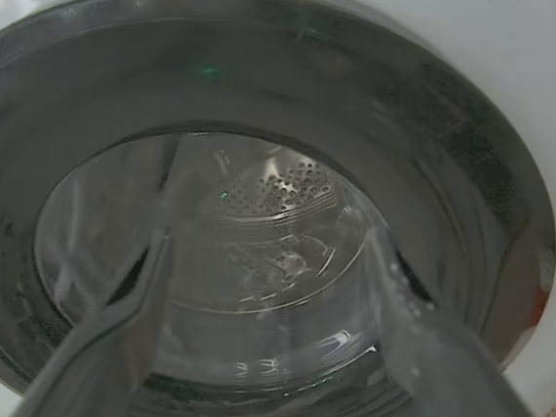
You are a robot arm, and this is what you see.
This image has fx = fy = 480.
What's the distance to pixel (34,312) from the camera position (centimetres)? 42.9 centimetres.
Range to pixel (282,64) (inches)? 10.7 inches.
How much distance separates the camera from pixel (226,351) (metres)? 0.516 metres.
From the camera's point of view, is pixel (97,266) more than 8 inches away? Yes.
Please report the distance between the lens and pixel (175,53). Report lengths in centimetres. 27.0 centimetres.
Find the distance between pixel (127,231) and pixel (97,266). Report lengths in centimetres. 4.8 centimetres.
